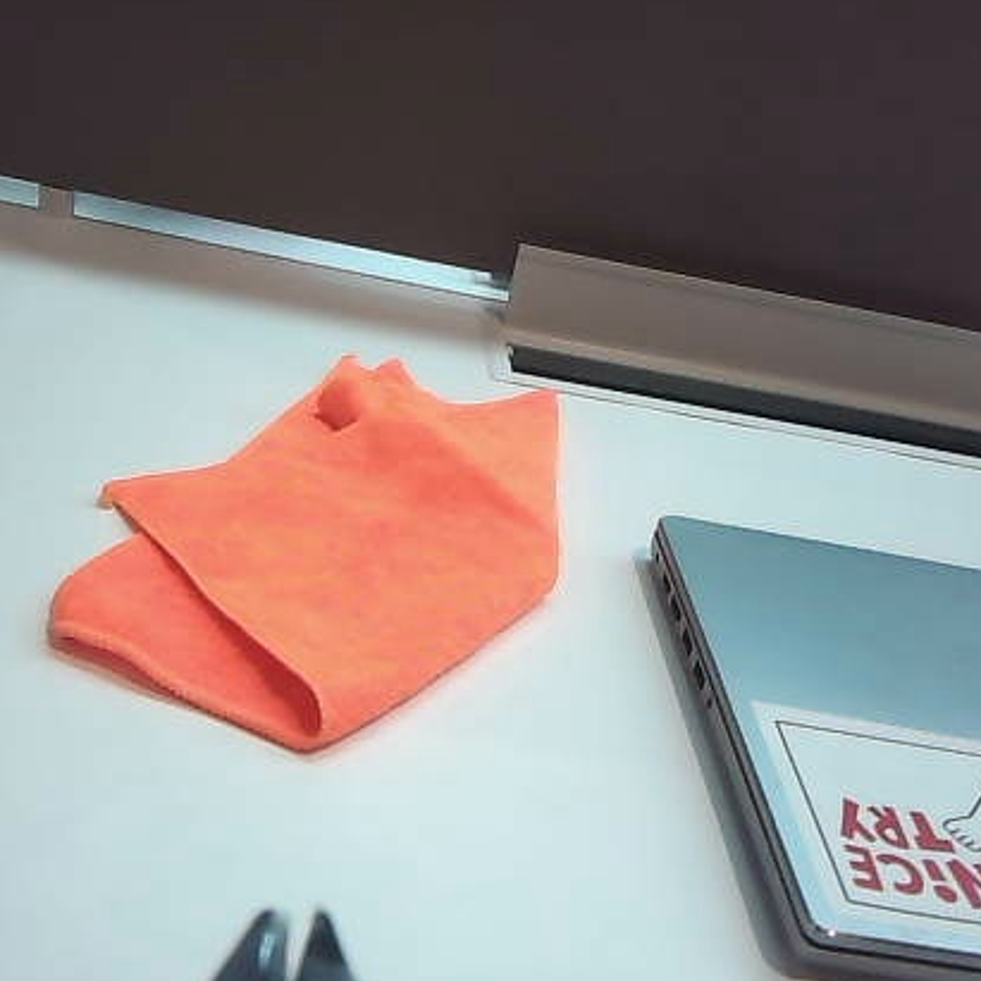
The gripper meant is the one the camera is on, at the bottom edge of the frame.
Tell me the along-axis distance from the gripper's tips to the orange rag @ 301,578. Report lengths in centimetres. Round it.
Around 28 centimetres to go.
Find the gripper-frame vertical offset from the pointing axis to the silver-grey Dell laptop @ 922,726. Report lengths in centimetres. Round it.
For the arm to point straight at the silver-grey Dell laptop @ 922,726, its up/down shift in the gripper frame is 17 centimetres down.
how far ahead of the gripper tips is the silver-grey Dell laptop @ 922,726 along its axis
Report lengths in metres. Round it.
The silver-grey Dell laptop @ 922,726: 0.23 metres.
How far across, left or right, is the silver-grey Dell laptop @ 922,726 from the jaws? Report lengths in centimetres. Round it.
Roughly 19 centimetres right for the silver-grey Dell laptop @ 922,726.
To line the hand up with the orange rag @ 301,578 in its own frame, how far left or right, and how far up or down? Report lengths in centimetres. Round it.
The sideways and vertical offset from the gripper's axis to the orange rag @ 301,578 is 3 centimetres left and 14 centimetres down.
